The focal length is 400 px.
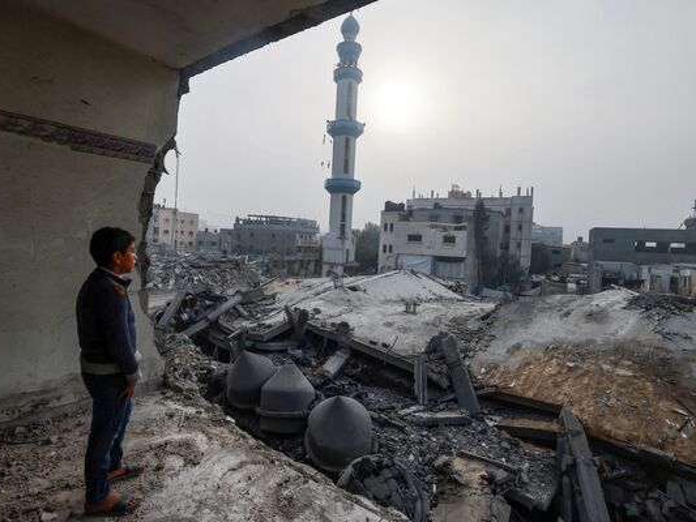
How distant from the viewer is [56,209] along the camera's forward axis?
3.12 m

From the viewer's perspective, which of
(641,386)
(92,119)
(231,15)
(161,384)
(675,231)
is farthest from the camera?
(675,231)

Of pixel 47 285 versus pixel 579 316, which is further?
pixel 579 316

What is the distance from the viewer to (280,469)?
2.74 meters

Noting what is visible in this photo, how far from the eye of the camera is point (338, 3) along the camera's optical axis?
8.44 feet

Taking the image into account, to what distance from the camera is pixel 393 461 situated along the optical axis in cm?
501

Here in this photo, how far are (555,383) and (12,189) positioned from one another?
7.99 m

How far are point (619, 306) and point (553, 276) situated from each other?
103ft

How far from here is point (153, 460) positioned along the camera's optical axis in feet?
8.70

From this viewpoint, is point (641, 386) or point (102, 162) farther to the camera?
point (641, 386)

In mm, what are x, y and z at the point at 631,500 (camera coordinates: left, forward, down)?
(-3926, 5363, 3319)

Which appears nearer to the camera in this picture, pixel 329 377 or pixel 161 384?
pixel 161 384

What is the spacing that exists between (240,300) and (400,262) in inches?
976

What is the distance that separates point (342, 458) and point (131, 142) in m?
4.22

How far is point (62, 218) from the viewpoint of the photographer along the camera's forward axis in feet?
10.3

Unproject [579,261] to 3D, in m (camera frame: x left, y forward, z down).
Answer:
(-27.01, 45.42, 0.10)

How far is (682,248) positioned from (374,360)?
37.2 meters

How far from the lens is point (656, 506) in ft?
16.9

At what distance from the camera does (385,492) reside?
4.50 metres

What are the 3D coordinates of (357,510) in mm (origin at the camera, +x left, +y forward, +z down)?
(-58, 2389, 1512)

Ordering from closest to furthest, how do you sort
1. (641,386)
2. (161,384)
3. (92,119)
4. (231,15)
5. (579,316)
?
(231,15) → (92,119) → (161,384) → (641,386) → (579,316)

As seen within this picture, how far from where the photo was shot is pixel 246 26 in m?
2.87

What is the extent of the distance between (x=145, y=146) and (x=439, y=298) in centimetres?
1461
